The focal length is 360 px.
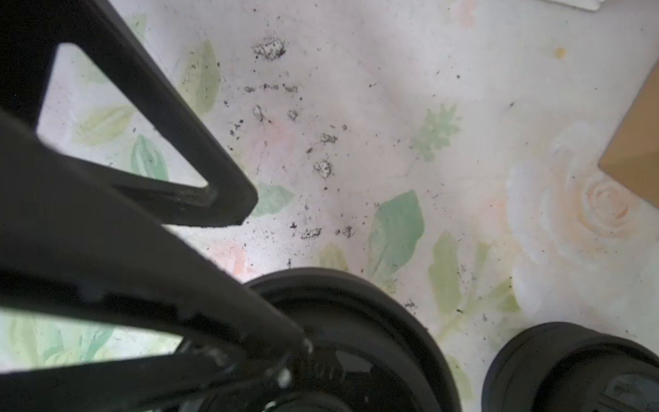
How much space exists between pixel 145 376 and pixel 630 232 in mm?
269

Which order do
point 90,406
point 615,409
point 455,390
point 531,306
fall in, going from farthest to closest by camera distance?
point 531,306
point 615,409
point 455,390
point 90,406

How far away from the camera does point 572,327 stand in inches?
7.88

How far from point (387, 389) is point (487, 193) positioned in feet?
0.543

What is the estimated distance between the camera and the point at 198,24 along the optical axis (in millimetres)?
220

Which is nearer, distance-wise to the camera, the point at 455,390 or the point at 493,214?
the point at 455,390

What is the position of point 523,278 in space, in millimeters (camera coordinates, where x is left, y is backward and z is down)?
(-117, -215, 43)

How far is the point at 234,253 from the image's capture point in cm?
20.7

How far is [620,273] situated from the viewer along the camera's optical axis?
0.219 m

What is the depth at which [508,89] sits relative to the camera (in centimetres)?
22.7

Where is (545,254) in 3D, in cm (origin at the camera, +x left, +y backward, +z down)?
(-12.9, -21.8, 2.9)

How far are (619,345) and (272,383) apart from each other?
0.624 feet

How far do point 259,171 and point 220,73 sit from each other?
0.057m

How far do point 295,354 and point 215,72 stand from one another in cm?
18.4

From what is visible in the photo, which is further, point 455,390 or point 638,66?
point 638,66

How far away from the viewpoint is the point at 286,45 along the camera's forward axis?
222 mm

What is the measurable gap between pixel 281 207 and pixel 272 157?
28mm

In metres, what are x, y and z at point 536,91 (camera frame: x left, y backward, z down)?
(-0.121, -0.228, -0.060)

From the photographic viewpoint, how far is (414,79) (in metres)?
0.224

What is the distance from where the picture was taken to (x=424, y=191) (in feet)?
0.713

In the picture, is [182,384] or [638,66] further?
[638,66]

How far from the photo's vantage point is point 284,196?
21.2cm

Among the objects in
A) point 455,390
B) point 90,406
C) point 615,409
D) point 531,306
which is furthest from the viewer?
point 531,306
